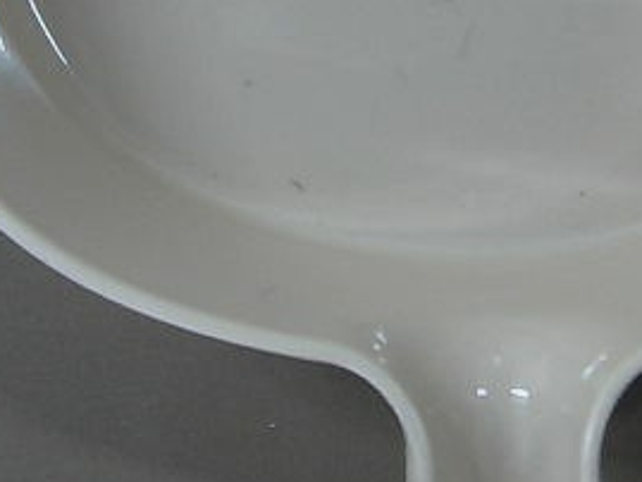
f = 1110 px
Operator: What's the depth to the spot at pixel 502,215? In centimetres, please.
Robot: ~23.0 centimetres
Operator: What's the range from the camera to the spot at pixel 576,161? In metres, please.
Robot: ~0.230 metres
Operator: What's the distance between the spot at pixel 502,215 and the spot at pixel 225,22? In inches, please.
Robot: ~2.8 inches
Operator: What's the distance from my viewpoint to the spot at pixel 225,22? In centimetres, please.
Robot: ~23.1 centimetres
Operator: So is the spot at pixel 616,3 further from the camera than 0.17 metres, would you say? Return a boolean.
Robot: true
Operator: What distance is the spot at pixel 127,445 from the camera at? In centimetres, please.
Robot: ~23.6 centimetres
